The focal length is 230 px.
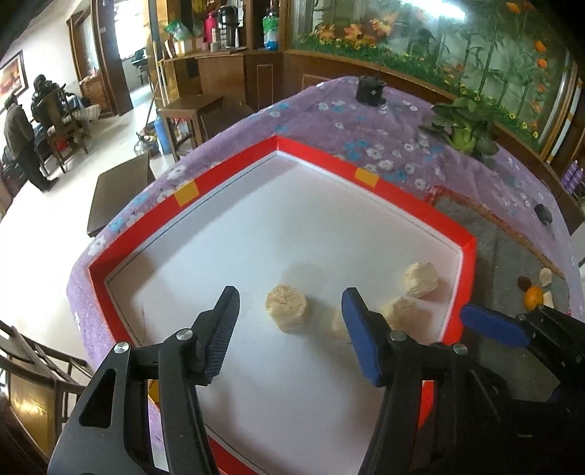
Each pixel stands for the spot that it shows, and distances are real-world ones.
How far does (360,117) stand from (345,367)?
16.26 inches

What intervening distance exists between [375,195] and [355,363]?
16.8 centimetres

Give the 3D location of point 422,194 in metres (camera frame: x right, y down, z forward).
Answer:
(0.169, -0.057, 0.249)

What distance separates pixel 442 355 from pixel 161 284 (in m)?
0.19

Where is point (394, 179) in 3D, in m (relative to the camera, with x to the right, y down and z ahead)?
(0.136, -0.076, 0.263)

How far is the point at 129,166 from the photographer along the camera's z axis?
699mm

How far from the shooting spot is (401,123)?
0.38m

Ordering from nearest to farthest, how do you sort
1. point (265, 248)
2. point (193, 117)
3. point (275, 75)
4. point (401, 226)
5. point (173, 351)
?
point (173, 351) → point (265, 248) → point (401, 226) → point (193, 117) → point (275, 75)

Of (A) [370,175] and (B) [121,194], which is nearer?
(A) [370,175]

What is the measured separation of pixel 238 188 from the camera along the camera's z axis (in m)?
0.23

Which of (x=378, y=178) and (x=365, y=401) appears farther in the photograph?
(x=378, y=178)

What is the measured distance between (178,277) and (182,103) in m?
1.43

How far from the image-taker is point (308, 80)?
1.14 m

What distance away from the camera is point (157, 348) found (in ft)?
0.23

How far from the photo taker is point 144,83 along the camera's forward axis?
2.90 meters

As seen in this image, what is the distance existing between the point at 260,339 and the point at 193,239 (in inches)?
4.23

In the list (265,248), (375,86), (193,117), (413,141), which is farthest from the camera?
(193,117)

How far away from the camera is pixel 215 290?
0.529 ft

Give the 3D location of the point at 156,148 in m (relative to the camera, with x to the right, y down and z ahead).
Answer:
(-1.094, -0.742, 1.503)

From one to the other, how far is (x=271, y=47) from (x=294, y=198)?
1403mm

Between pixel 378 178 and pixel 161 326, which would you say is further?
pixel 378 178

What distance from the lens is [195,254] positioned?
0.590 ft

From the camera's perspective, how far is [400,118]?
1.289 ft
